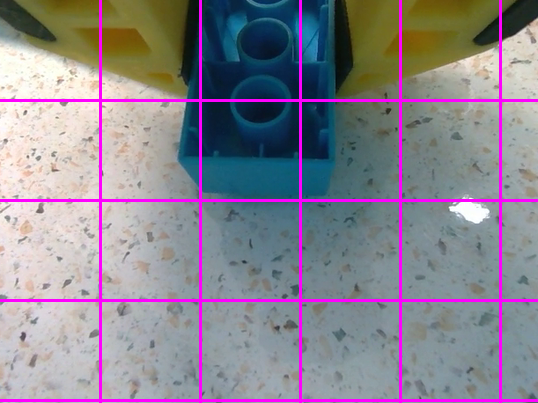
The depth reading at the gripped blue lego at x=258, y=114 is 8.5 cm.
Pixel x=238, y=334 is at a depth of 8.1 cm.
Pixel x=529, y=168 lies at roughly 8.3 cm from the camera.
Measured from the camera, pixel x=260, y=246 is 8.7 cm away.
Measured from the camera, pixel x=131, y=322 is 8.6 cm away.
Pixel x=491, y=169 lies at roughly 8.4 cm from the camera.
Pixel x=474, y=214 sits 8.2 cm from the camera.
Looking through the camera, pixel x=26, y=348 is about 8.8 cm away.
